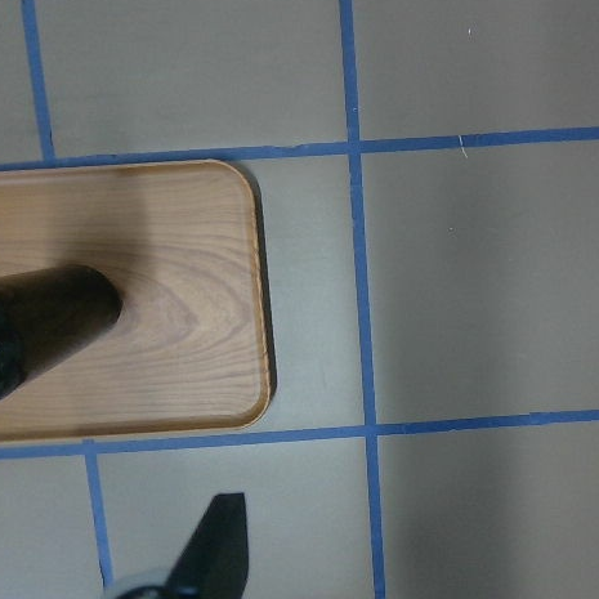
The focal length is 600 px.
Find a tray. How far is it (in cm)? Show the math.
Pixel: (166, 231)
Opposite edges: (103, 167), (118, 434)
Span in pixels = √((118 − 103)² + (434 − 167)²) = 267 px
True span ≈ 22.4 cm
Distance = focal length × true span ÷ span in pixels = 600 × 22.4 ÷ 267 = 50.3 cm
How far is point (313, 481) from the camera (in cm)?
52.4
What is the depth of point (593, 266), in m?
0.499
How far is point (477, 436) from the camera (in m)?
0.521
